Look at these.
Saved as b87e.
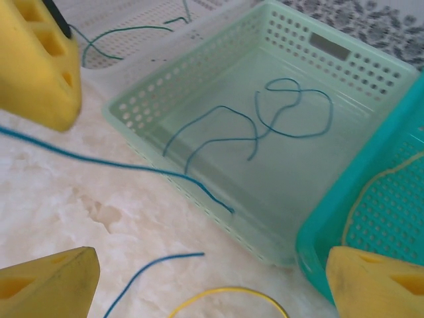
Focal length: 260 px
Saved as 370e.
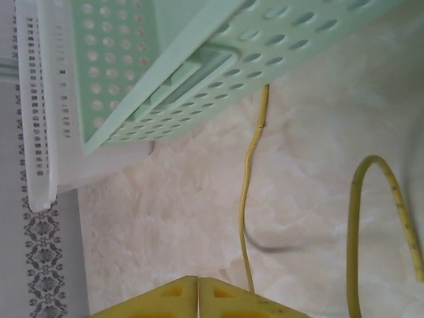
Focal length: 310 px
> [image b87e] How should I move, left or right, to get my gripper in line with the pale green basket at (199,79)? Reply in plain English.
I'm going with left.
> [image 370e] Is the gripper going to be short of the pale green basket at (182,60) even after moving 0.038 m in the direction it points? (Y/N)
Y
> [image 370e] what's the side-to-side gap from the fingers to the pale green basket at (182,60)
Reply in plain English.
0.006 m left, more or less.
